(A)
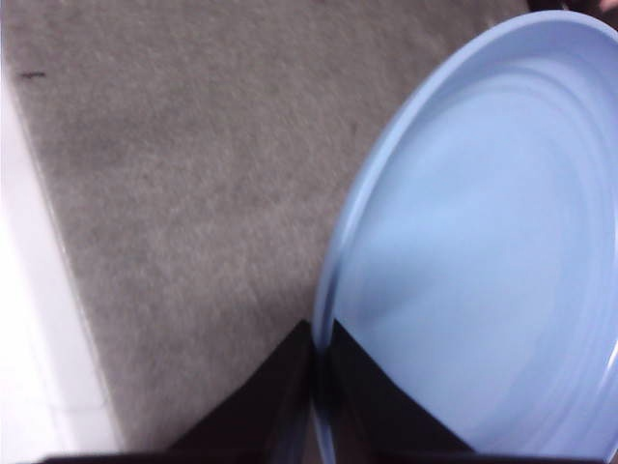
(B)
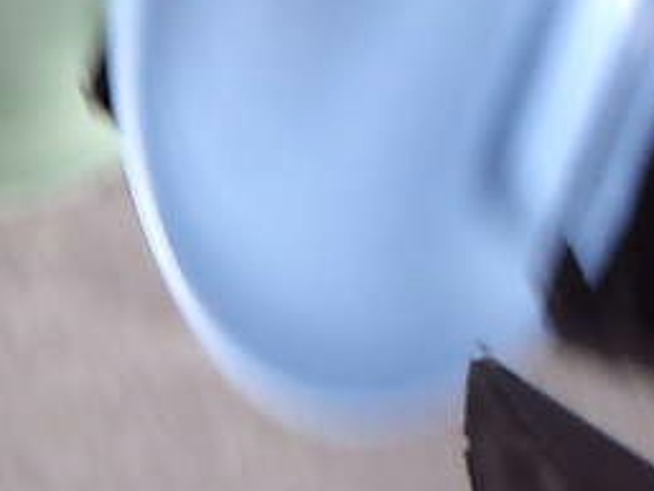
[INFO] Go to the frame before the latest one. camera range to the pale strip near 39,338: 16 centimetres
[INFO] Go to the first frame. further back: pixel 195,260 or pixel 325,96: pixel 325,96
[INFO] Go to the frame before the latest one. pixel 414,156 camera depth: 13 centimetres
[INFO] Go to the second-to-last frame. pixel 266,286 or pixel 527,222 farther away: pixel 266,286
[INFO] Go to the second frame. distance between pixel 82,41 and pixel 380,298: 13 centimetres
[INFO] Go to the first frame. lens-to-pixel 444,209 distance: 14 centimetres
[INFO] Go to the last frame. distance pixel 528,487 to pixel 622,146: 24 centimetres
